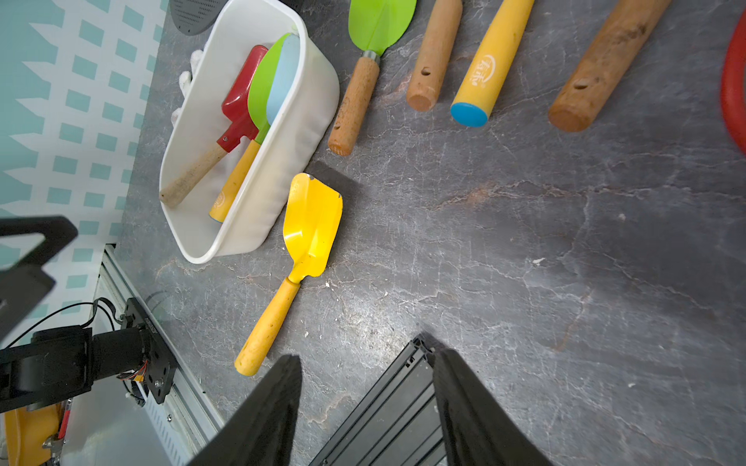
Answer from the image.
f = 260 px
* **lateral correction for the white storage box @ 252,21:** left
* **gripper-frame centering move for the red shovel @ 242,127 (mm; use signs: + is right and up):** -158, 45
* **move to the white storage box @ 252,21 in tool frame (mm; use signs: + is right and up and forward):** -125, 145, 276
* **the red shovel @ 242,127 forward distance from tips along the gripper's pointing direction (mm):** 277
